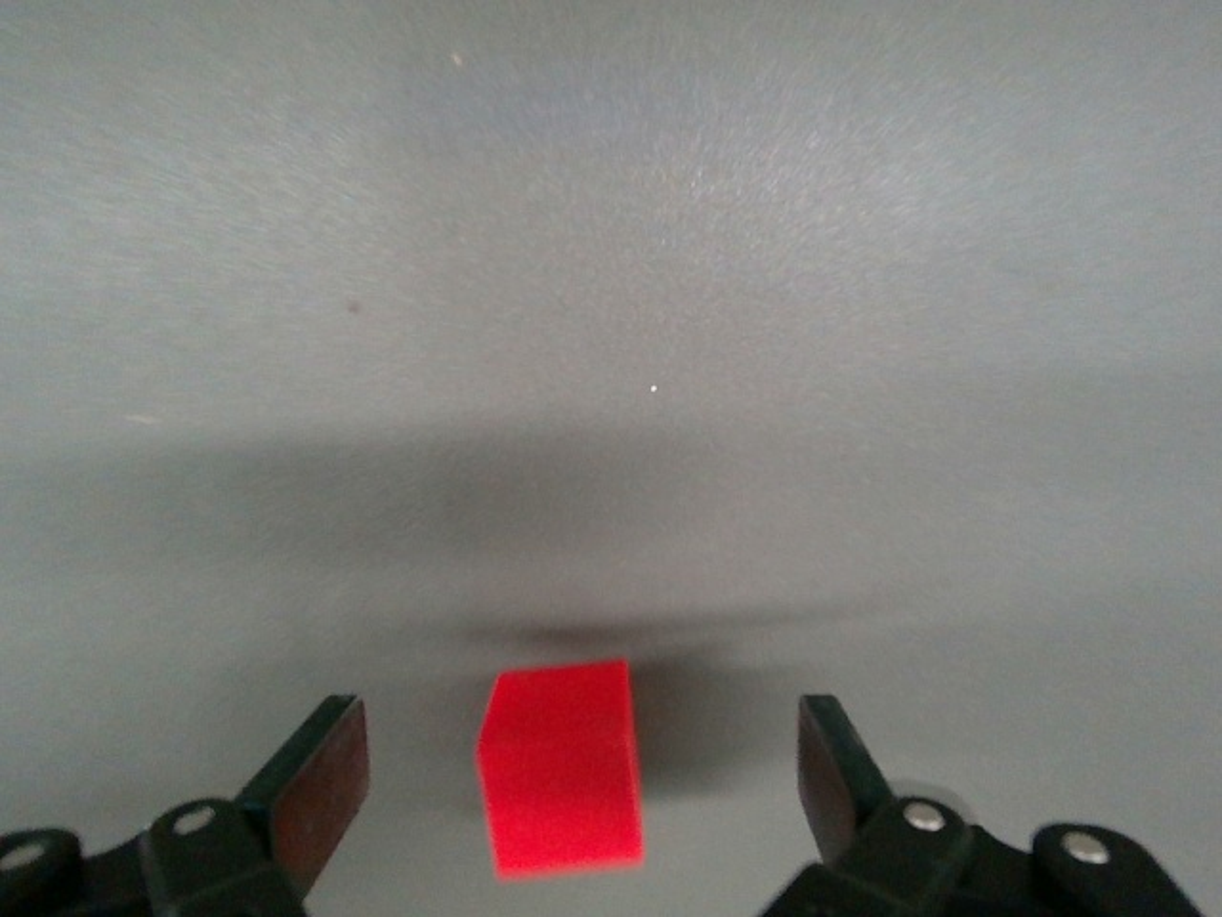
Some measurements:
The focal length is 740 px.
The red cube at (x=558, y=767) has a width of four centimetres.
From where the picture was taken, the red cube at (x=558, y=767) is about sixteen centimetres away.
